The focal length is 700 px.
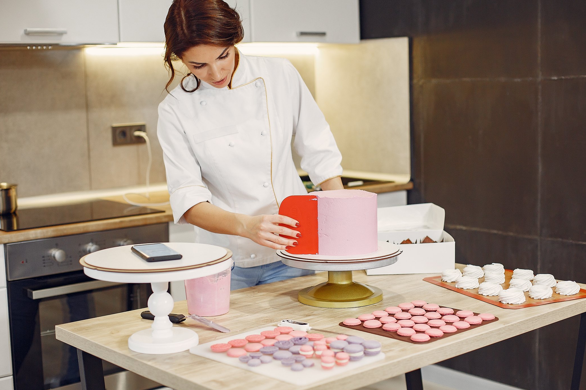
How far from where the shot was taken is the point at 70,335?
142cm

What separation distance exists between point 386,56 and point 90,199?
55.8 inches

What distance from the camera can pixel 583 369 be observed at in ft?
5.73

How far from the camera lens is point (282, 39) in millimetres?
2917

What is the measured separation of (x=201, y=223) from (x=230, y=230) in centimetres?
11

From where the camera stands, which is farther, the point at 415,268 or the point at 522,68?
the point at 522,68

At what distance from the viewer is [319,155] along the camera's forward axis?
194cm

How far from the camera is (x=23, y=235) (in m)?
2.19

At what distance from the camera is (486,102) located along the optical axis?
2.73 metres

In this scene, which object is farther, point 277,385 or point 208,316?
point 208,316

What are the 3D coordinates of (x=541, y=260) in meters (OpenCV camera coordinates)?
(0.94, 0.25, 2.62)

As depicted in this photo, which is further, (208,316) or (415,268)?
(415,268)

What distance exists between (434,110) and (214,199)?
1384mm

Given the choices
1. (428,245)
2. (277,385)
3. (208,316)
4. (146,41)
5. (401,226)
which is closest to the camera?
(277,385)

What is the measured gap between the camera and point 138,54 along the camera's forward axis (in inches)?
116

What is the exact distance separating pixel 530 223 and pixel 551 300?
1167 mm

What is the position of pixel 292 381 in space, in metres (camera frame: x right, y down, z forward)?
(0.00, 0.29, 1.10)

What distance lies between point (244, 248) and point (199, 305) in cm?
41

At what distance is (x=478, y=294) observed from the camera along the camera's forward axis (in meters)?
1.58

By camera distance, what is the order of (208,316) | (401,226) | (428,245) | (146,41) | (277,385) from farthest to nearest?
1. (146,41)
2. (401,226)
3. (428,245)
4. (208,316)
5. (277,385)

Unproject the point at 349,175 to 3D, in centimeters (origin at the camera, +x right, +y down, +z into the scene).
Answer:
(27, -10, 334)

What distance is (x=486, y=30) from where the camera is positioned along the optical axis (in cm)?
271

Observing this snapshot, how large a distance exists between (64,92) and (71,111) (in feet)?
0.26
